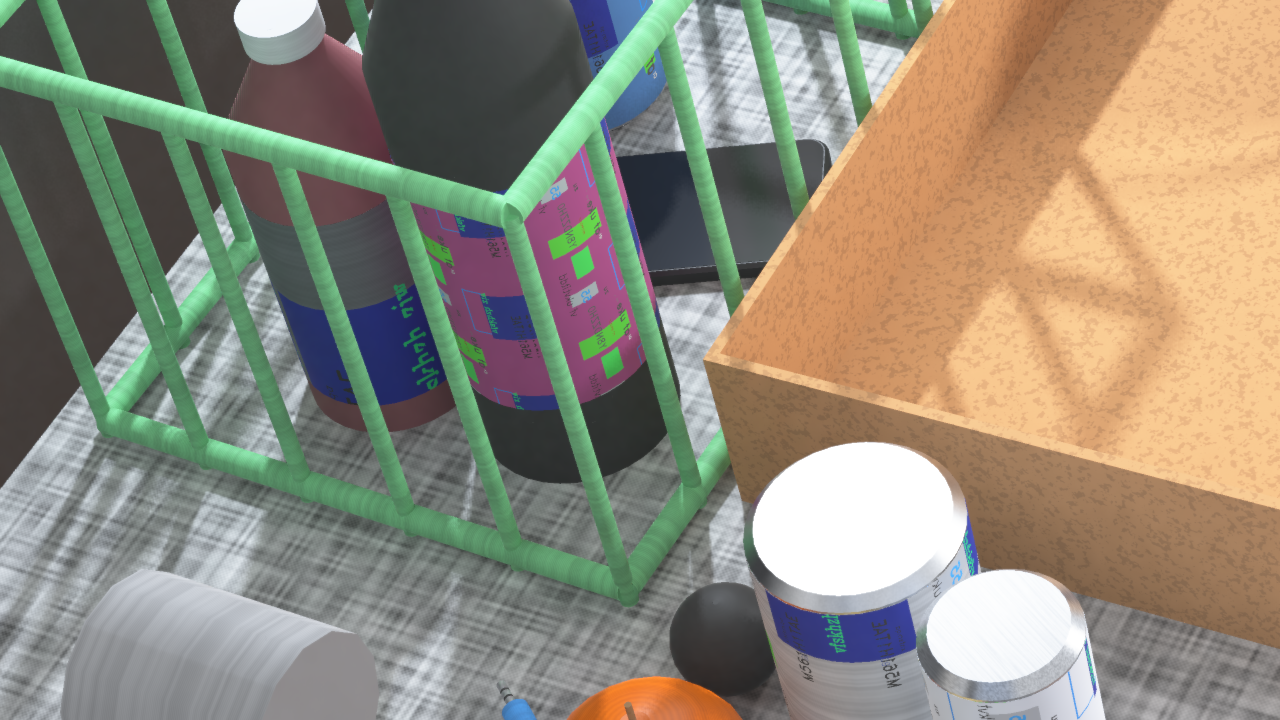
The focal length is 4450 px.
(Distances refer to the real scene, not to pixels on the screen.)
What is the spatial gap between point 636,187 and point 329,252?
0.17 m

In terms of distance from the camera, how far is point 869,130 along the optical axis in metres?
1.62

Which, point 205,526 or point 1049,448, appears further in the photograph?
point 205,526

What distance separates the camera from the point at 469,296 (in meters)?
1.57

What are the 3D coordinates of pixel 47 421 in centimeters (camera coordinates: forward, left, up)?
(185.9, 24.8, -2.6)

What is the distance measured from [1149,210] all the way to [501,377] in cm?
25.8

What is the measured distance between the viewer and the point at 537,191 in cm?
145.5

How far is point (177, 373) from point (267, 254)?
0.193ft

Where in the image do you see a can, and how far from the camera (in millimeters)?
[855,575], 1430 millimeters

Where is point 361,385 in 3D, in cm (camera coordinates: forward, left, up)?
(157.7, 9.9, -0.9)

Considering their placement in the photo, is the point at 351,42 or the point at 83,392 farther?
the point at 351,42

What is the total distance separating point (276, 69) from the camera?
5.156 feet

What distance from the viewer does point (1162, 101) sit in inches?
67.28

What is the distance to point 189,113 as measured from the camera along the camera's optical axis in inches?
59.55

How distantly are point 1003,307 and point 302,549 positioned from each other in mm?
275

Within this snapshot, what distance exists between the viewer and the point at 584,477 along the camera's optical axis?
60.63 inches

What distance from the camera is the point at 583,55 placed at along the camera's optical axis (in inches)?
60.36
